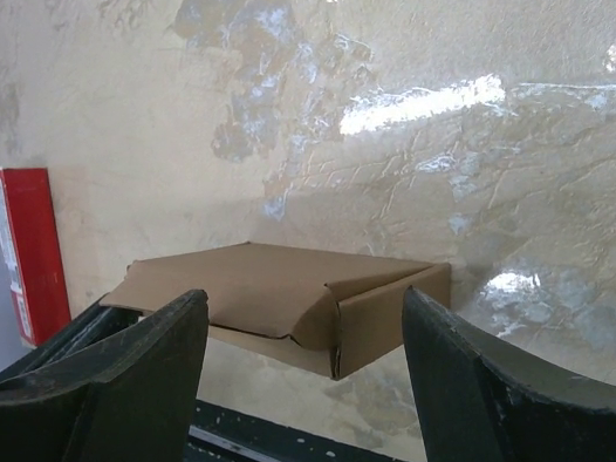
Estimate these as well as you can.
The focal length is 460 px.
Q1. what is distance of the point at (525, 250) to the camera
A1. Estimated at 18.3 cm.

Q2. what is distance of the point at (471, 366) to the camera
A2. Estimated at 8.5 cm.

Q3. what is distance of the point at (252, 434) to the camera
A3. Estimated at 33.4 cm.

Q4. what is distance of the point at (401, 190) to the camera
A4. Estimated at 21.5 cm.

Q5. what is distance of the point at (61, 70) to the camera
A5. Estimated at 42.1 cm.

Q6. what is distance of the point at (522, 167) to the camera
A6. Estimated at 17.9 cm.

